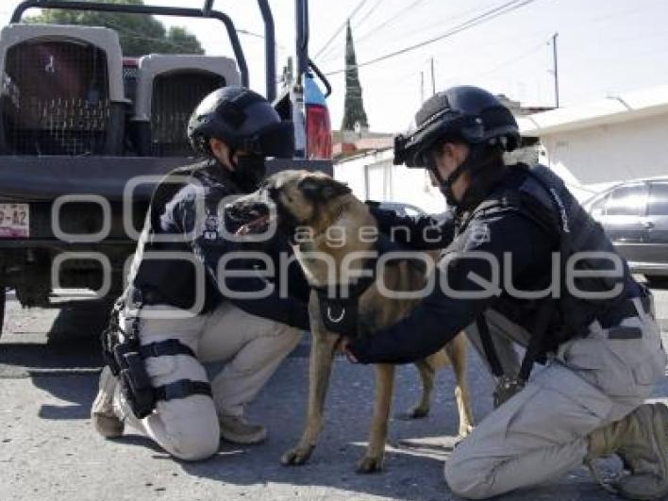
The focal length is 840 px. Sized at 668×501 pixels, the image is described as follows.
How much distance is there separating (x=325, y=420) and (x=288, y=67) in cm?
334

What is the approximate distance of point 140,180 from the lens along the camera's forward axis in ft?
14.8

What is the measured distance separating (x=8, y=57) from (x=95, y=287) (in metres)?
1.82

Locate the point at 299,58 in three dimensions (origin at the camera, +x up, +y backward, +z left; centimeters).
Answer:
(129, -563, 23)

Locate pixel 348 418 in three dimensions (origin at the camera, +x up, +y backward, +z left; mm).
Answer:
(-846, -4226, -73)

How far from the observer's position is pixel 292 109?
544 cm

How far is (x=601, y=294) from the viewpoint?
2.97 meters

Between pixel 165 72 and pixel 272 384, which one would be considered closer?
pixel 272 384

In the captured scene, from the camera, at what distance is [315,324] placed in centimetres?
344

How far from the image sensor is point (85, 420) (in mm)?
4174

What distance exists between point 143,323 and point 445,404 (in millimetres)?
1697

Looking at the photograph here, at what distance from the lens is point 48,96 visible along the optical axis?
597 cm

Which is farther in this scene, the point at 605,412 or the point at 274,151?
the point at 274,151

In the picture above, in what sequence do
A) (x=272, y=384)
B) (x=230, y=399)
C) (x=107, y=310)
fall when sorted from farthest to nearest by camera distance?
(x=107, y=310) > (x=272, y=384) > (x=230, y=399)

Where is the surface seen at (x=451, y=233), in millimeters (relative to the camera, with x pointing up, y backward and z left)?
(76, -3735, -522)

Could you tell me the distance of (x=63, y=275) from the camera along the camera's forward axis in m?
5.11

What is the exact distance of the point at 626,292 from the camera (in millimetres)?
3047

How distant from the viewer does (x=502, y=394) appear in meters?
3.18

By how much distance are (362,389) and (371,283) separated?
1.69 m

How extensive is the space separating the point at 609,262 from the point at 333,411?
1.86 metres

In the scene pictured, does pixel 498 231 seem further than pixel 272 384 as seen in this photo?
No

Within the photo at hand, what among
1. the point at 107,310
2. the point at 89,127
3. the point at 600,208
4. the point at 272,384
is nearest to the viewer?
the point at 272,384

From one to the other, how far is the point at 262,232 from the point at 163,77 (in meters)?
3.19
